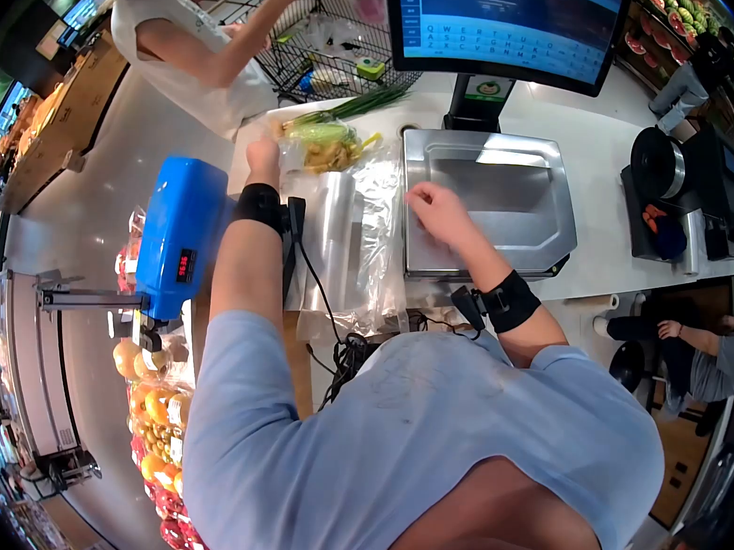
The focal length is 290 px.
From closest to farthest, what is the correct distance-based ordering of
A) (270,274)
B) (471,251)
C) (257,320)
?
(257,320), (270,274), (471,251)

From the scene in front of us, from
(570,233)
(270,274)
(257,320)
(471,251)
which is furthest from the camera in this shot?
(570,233)

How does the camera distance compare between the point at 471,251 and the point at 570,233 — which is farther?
the point at 570,233

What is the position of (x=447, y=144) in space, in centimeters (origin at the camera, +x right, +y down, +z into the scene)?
(16.5, -26.5, 53.3)

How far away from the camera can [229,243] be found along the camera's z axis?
1.088 ft

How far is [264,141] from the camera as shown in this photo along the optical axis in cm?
47.1

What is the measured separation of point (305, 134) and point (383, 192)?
0.25 m

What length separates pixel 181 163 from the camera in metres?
0.34

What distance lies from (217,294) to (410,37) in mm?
435

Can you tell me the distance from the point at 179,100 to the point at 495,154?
0.84 m

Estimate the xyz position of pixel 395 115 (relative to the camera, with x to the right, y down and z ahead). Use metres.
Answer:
(0.078, -0.437, 0.710)

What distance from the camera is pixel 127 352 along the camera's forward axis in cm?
53.5

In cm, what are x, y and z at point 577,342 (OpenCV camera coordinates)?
(119.4, 38.8, 130.3)

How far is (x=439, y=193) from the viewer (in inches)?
16.03

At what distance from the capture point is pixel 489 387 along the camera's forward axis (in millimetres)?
265

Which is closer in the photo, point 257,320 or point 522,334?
point 257,320

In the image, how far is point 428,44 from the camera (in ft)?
1.05

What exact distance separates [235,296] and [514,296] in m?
0.36

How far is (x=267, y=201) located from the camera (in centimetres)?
38.8

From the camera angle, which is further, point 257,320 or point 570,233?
point 570,233

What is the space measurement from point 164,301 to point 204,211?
150mm

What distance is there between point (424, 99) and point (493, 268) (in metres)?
0.58

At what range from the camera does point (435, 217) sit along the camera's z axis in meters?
0.40
